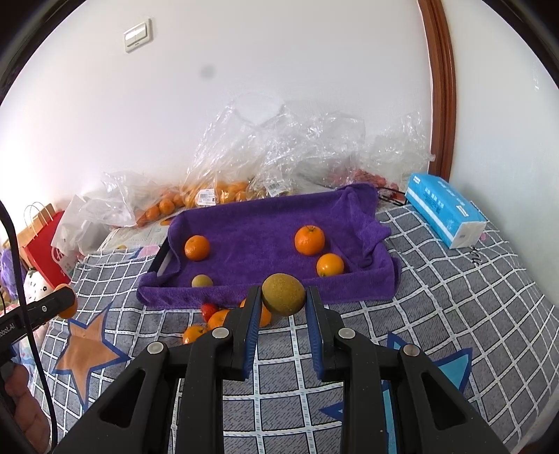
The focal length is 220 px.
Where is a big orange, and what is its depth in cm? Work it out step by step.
Pixel: (309, 237)
Endpoints: (294, 240), (325, 240)
Span in the image = 325 - 294 = 31 px
Physical span ≈ 4.1 cm
Depth = focal length * physical span / span in the image = 220 * 4.1 / 31 = 29.1 cm
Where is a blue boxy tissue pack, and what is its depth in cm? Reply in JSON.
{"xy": [457, 221], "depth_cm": 24.0}
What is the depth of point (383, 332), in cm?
19.7
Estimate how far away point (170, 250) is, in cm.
32.5
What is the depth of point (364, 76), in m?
0.390
